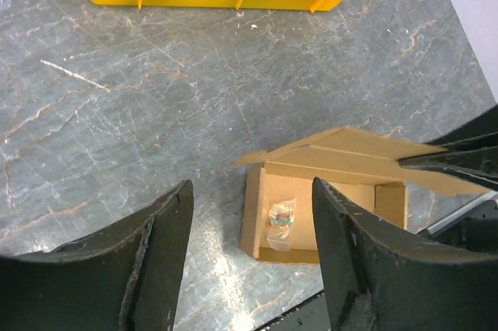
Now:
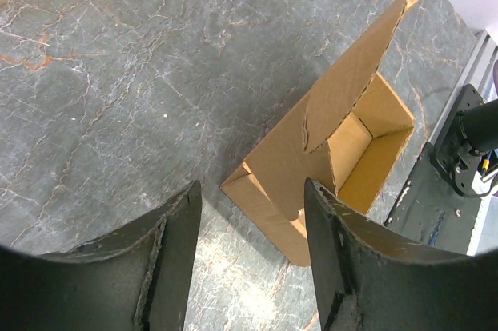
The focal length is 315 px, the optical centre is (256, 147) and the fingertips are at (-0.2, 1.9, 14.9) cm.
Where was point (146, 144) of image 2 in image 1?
[212, 141]
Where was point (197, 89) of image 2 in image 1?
[256, 121]
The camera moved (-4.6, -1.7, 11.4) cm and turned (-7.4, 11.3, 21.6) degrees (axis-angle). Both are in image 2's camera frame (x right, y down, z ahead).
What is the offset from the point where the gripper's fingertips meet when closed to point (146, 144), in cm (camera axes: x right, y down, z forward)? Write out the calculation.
In image 1: (212, 141)
Lens distortion: small
With the camera's turn undone = (212, 141) rotated by (7.4, -11.3, -21.6) degrees = (140, 129)
Shift in y = 129 - 144 = -15 px
Pixels from centre = 129 - 147 = -18 px
Depth = (focal length × move down - pixels from centre × move ahead) / shift = (315 × (-1.7) - (-18) × 11.4) / (-15) = (-535.5 - (-205.2)) / (-15) = -330.3 / (-15) = 22.0 cm
Right of the camera = (x - centre x) × depth / focal length = (146 - 256) × 22.0 / 315 = -7.7 cm
Down from the camera = (y - centre y) × depth / focal length = (144 - 147) × 22.0 / 315 = -0.2 cm
From the fingertips = (right, down, depth) - fingertips = (-7.7, -0.2, 22.0) - (-0.2, 1.9, 14.9) = (-7.5, -2.1, 7.1) cm
Between the fingers? no
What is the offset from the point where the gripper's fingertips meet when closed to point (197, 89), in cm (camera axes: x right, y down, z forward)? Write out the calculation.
In image 1: (256, 121)
Lens distortion: small
With the camera's turn undone = (256, 121) rotated by (7.4, -11.3, -21.6) degrees = (176, 93)
Shift in x = 176 - 197 = -21 px
Pixels from centre = 176 - 256 = -80 px
Depth = (focal length × move right - pixels from centre × move ahead) / shift = (315 × (-4.6) - (-80) × 11.4) / (-21) = (-1449 - (-912)) / (-21) = -537 / (-21) = 25.6 cm
Right of the camera = (x - centre x) × depth / focal length = (197 - 256) × 25.6 / 315 = -4.8 cm
Down from the camera = (y - centre y) × depth / focal length = (89 - 147) × 25.6 / 315 = -4.7 cm
From the fingertips = (right, down, depth) - fingertips = (-4.8, -4.7, 25.6) - (-0.2, 1.9, 14.9) = (-4.6, -6.6, 10.7) cm
Between the fingers? no
